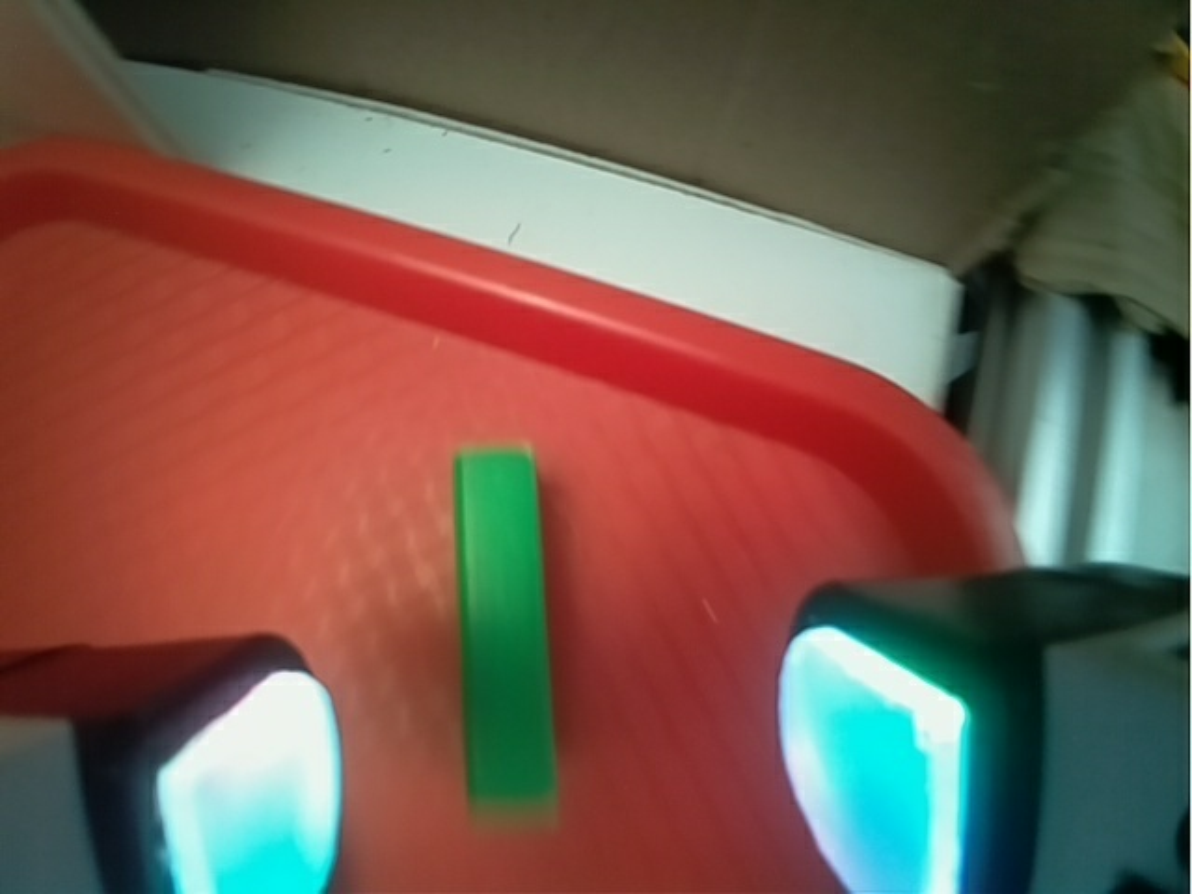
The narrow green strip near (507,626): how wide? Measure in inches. 0.6 in, roughly.
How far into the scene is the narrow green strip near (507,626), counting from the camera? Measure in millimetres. Looks like 103 mm.
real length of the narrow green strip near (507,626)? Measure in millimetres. Roughly 61 mm.
